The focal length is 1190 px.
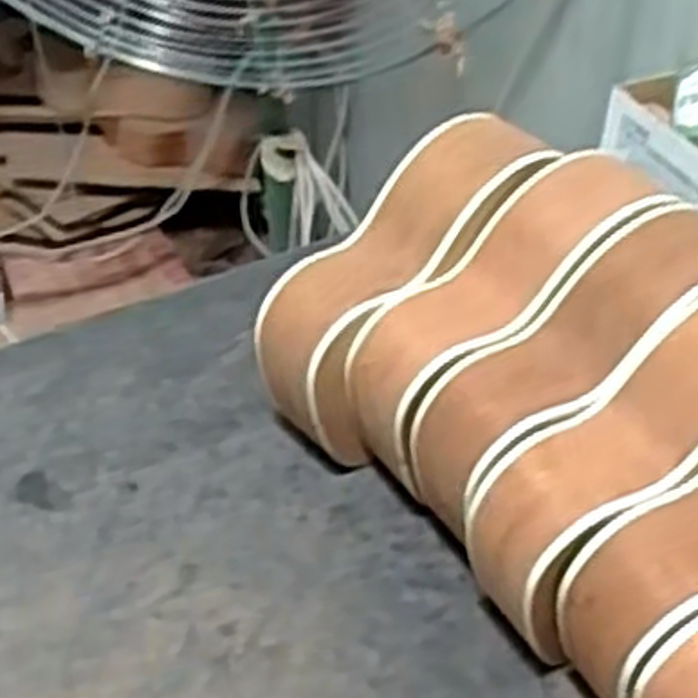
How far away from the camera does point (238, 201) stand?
205.1 cm

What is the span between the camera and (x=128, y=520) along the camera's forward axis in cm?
75.3

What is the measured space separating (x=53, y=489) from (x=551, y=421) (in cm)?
33.4

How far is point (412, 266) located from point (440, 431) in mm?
129

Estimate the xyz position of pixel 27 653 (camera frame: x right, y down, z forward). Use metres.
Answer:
(-0.185, 0.176, 0.675)

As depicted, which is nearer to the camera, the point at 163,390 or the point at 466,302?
the point at 466,302

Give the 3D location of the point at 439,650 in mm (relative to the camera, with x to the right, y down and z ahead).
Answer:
(52, 174, 678)

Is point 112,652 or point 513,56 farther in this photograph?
point 513,56

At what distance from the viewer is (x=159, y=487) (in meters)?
0.772

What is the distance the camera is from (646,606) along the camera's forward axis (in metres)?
0.557

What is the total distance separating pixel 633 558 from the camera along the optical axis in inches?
22.31

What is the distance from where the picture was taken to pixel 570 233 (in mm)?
696

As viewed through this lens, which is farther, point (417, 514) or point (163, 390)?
point (163, 390)

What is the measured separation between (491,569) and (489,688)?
8.4cm

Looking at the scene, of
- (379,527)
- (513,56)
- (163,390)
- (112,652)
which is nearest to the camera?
(112,652)

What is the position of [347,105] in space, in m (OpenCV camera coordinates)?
(-0.002, -0.334, 1.656)

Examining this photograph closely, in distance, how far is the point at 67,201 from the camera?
6.397 ft

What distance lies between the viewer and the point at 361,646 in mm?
679

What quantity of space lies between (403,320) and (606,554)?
199mm

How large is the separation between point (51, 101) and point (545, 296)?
1496 millimetres

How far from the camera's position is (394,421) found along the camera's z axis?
68.2cm

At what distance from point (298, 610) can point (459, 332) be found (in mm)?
190

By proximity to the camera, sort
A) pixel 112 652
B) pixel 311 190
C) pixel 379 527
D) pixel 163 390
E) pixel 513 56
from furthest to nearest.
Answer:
pixel 311 190
pixel 513 56
pixel 163 390
pixel 379 527
pixel 112 652
